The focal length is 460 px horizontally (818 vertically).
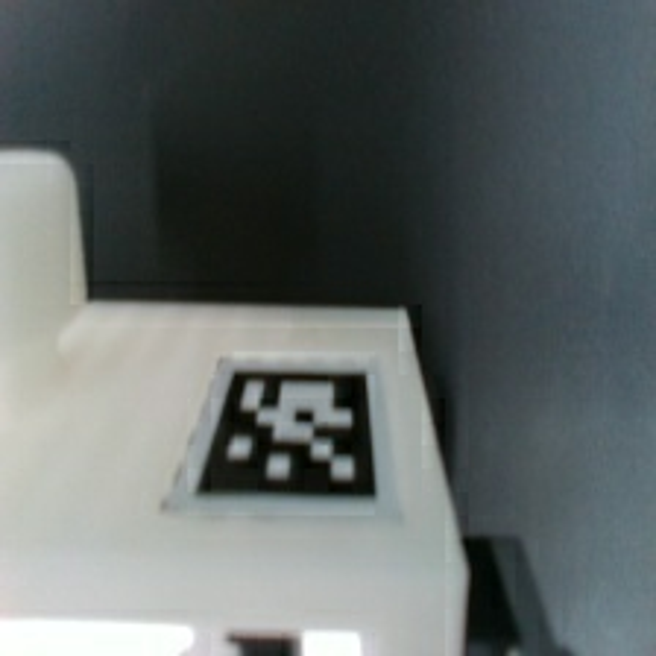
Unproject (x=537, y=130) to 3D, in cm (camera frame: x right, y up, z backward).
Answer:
(3.4, 1.8, -7.7)

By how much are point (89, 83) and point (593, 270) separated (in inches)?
3.44

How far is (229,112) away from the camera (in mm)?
77

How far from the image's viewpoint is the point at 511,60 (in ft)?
0.246

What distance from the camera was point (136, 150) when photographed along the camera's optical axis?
79mm

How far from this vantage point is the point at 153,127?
0.078 m

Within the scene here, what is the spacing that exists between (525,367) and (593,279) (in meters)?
0.014

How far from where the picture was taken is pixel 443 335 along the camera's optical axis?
8.4 centimetres

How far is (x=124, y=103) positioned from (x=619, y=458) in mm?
96

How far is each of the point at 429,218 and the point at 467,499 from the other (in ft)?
0.106

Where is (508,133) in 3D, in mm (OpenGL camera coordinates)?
(29, 18, -77)

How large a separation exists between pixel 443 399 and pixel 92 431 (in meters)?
0.058

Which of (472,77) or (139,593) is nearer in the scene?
(139,593)

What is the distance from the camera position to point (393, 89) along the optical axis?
0.250 feet

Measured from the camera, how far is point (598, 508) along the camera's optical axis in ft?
0.293

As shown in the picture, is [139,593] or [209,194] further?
[209,194]

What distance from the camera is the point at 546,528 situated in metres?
0.090

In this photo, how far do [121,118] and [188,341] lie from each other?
2.5cm

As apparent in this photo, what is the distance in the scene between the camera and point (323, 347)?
0.077 meters

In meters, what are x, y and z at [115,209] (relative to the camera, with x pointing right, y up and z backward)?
(-0.038, 0.011, -0.081)
